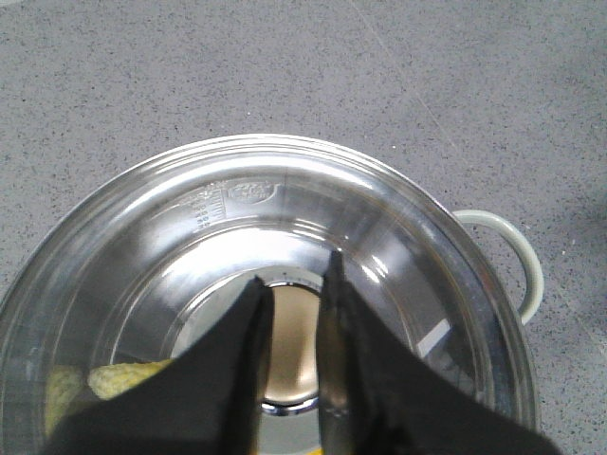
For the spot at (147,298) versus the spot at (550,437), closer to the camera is the spot at (147,298).
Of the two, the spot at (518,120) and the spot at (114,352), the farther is the spot at (518,120).
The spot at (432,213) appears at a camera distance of 0.249 m.
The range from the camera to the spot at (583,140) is 0.449 m.
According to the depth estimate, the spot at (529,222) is 0.407 m from the camera.
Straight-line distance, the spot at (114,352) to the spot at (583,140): 0.442 m.
